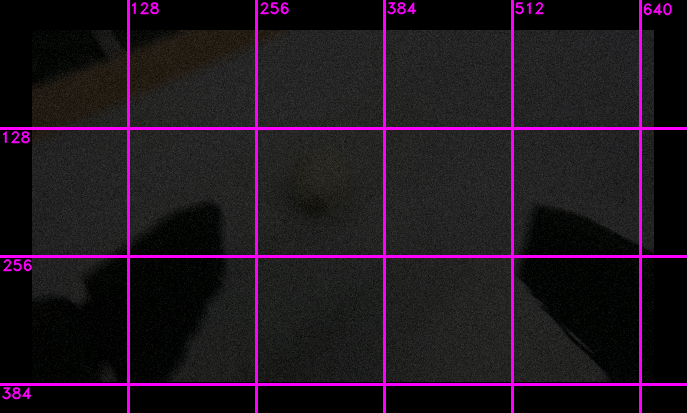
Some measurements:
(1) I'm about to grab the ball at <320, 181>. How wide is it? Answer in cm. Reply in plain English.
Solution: The span of the ball at <320, 181> from edge to edge is 3.8 cm.
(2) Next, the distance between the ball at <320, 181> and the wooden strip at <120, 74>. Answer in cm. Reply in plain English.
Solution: The actual distance between the ball at <320, 181> and the wooden strip at <120, 74> is close to 26.3 cm.
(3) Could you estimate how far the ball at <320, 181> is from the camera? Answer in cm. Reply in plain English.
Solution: The z-distance from the camera to the ball at <320, 181> is 19.6 cm.
